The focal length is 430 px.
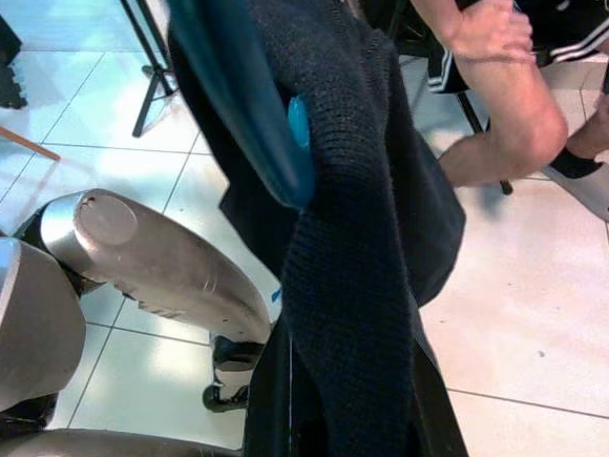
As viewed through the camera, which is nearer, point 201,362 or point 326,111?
point 326,111

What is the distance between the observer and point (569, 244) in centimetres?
97.1

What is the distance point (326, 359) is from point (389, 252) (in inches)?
0.73

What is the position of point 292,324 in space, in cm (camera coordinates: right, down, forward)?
(-0.2, 1.5, 6.7)

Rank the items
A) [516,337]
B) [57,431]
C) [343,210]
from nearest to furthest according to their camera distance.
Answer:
[343,210] < [57,431] < [516,337]

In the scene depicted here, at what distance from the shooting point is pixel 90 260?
355 millimetres

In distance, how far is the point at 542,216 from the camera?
101.7cm

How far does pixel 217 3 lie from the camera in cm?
5.7

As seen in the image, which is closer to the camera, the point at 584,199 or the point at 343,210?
the point at 343,210

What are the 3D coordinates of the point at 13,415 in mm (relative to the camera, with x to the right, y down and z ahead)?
(-201, 129, 291)

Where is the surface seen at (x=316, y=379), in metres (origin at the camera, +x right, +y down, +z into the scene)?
(0.002, 0.023, 0.065)

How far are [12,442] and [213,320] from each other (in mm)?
226

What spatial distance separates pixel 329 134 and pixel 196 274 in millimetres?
389

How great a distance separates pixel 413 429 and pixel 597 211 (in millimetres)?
1140

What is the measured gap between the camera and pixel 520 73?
26.11 inches

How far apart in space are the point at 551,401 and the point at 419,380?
3.025 feet

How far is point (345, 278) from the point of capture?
62 mm

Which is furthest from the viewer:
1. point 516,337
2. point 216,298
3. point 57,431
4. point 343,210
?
point 516,337

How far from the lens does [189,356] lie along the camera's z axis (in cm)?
94.9

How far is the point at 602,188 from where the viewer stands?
956 millimetres

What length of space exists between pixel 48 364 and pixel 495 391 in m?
0.80

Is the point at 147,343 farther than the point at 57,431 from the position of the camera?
Yes

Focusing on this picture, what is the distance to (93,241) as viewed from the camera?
356mm
